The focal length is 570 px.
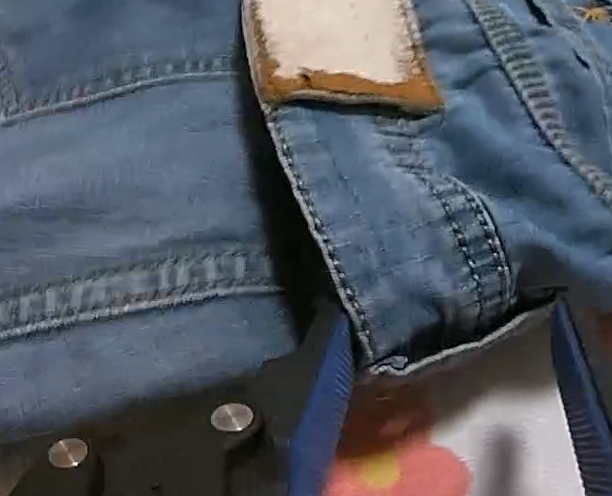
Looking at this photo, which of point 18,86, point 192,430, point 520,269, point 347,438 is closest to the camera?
point 192,430

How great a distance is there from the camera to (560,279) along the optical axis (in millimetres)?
122

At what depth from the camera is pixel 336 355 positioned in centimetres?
10.6

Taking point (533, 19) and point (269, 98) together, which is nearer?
point (269, 98)

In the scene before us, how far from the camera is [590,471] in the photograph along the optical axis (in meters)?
0.08

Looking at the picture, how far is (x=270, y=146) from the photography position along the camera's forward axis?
0.509ft

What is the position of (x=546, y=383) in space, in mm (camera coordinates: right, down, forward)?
(63, 38, 142)

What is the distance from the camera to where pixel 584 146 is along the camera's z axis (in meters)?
0.14

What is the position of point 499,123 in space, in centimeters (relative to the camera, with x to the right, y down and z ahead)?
(4.9, -3.2, 13.8)

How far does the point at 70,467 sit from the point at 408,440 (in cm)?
9.0

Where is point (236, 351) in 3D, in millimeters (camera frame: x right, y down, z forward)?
(-16, 24, 128)

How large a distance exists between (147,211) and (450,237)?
7.2 centimetres

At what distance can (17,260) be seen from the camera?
0.13 m

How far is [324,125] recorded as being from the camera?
13.3 cm

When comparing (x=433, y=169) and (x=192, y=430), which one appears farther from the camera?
(x=433, y=169)

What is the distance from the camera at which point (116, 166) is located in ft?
0.46

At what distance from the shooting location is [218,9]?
178mm

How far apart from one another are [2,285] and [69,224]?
2.3cm

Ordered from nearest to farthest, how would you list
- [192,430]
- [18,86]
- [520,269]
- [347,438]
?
[192,430]
[520,269]
[347,438]
[18,86]

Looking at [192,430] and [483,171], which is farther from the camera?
[483,171]

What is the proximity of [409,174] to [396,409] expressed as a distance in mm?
61

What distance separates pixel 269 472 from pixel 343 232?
5.8 cm
